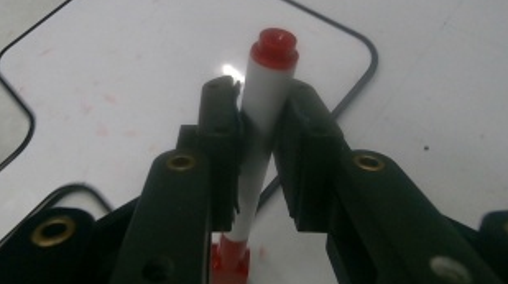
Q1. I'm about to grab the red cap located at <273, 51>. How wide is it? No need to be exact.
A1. 1 centimeter

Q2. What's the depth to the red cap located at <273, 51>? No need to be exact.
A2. 8 centimeters

